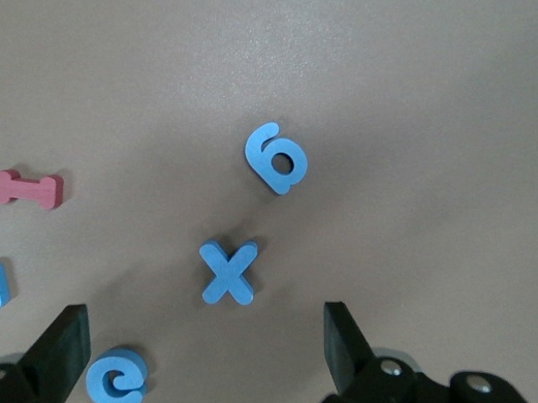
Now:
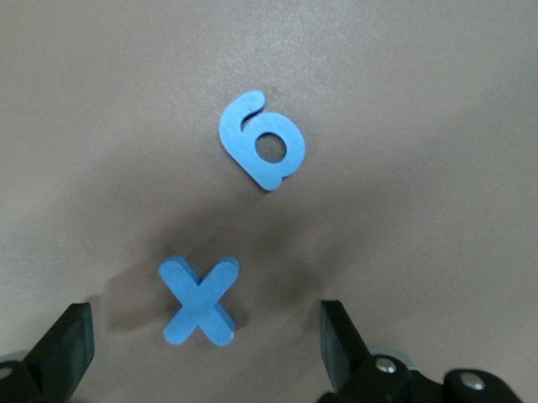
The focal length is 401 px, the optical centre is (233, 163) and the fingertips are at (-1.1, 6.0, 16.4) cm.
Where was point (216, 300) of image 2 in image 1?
[241, 273]
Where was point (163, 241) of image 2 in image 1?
[201, 229]
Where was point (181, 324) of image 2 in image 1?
[215, 289]
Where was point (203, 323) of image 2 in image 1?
[231, 289]
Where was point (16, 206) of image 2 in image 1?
[91, 203]
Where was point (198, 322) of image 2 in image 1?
[228, 288]
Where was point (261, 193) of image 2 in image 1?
[275, 196]
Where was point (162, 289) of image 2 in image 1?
[201, 264]
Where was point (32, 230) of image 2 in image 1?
[103, 221]
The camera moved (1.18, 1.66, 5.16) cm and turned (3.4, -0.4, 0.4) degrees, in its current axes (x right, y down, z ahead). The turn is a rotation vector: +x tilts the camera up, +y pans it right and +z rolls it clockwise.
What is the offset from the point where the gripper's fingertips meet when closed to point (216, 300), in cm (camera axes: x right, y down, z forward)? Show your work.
In image 1: (241, 273)
Lens distortion: small
With the camera's turn undone = (241, 273) rotated by (-3.4, 0.4, -0.4) degrees = (245, 299)
Parallax in x = 245 − 216 = 29 px
Pixels from centre = 245 − 233 = 12 px
Depth = (focal length × move right − pixels from centre × move ahead) ÷ parallax = (401 × 1.18 − 12 × 5.16) ÷ 29 = (473.18 − 61.92) ÷ 29 = 411.26 ÷ 29 = 14.2 cm
Right of the camera = (x − centre x) × depth ÷ focal length = (216 − 233) × 14.2 ÷ 401 = -0.6 cm
Down from the camera = (y − centre y) × depth ÷ focal length = (300 − 163) × 14.2 ÷ 401 = 4.9 cm
From the fingertips = (right, down, depth) − fingertips = (-0.6, 4.9, 14.2) − (-1.1, 6.0, 16.4) = (0.5, -1.1, -2.2) cm
Would closing now pinch that exact spot? maybe
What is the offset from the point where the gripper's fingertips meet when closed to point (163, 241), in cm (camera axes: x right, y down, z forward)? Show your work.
In image 1: (201, 229)
Lens distortion: small
With the camera's turn undone = (201, 229) rotated by (-3.4, 0.4, -0.4) degrees = (204, 254)
Parallax in x = 204 − 163 = 41 px
Pixels from centre = 204 − 233 = -29 px
Depth = (focal length × move right − pixels from centre × move ahead) ÷ parallax = (401 × 1.18 − (-29) × 5.16) ÷ 41 = (473.18 − (-149.64)) ÷ 41 = 622.82 ÷ 41 = 15.2 cm
Right of the camera = (x − centre x) × depth ÷ focal length = (163 − 233) × 15.2 ÷ 401 = -2.7 cm
Down from the camera = (y − centre y) × depth ÷ focal length = (241 − 163) × 15.2 ÷ 401 = 3.0 cm
From the fingertips = (right, down, depth) − fingertips = (-2.7, 3.0, 15.2) − (-1.1, 6.0, 16.4) = (-1.6, -3.0, -1.2) cm
Would closing now pinch that exact spot? no
